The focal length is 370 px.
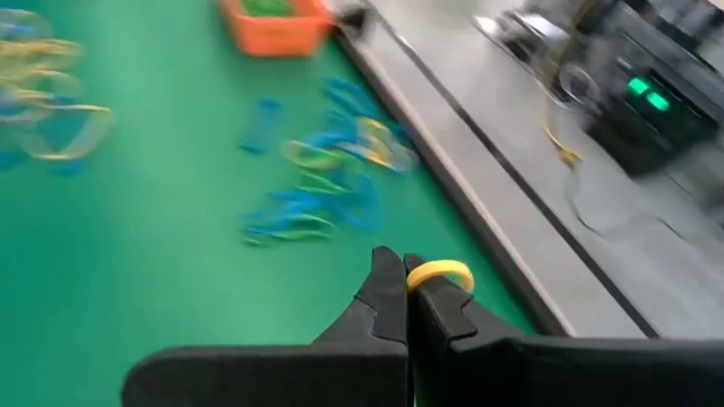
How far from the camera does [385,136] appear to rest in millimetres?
437

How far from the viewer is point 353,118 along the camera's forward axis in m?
0.441

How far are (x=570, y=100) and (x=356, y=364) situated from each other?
298.0 cm

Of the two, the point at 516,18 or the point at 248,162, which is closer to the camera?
the point at 248,162

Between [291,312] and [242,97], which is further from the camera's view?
[242,97]

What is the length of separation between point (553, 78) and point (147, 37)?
9.074 ft

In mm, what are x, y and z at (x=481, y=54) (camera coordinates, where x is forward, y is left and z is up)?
(2552, -802, 1055)

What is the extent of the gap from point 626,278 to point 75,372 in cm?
204.3

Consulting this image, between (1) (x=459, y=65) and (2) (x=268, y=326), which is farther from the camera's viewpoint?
(1) (x=459, y=65)

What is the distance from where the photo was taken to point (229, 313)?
0.277m

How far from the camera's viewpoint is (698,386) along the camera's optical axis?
0.036 meters

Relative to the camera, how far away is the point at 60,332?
237 millimetres

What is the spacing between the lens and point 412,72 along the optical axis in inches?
84.49

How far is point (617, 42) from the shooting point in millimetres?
2494

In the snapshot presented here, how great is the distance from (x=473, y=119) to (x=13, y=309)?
6.847 feet

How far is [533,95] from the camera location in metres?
2.441

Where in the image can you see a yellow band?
[439, 273]

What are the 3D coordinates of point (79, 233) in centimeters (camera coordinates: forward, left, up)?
(27.4, 21.7, -2.1)
